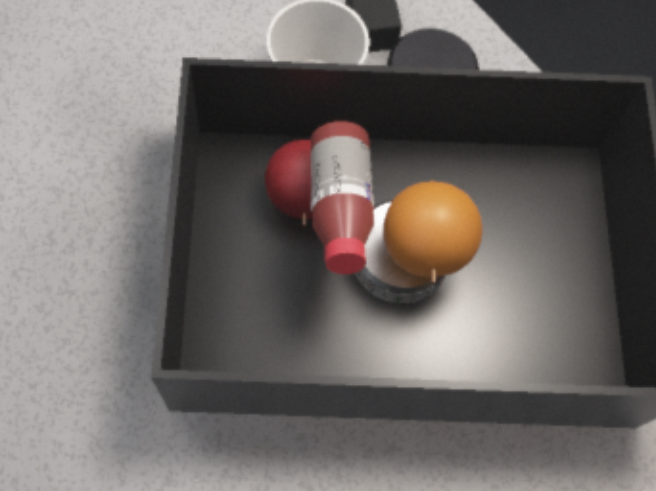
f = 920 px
- From where this photo was taken, how far away is the bottle at pixel <342, 194>?
- 68.9 centimetres
- I need the actual distance from the block at pixel <376, 10> to the bottle at pixel <342, 194>, not the on-screen one.
- 24.8 centimetres
- Can you tell how far the spot at pixel <424, 269> is from the camera?
- 72.0 centimetres
- Depth estimate for the spot at pixel <559, 309>, please.
- 79.8 centimetres
- I'm wondering how far the spot at pixel <336, 394> is from the spot at pixel <639, 154>.
- 31.8 centimetres
- Checking: how far is the block at pixel <376, 10> from my camera right now?
- 85.4 centimetres
- Quick sanity check: the spot at pixel <217, 192> more than 40 centimetres out from the camera?
- yes
- i need the depth for the spot at pixel <336, 394>
- 67.5 centimetres
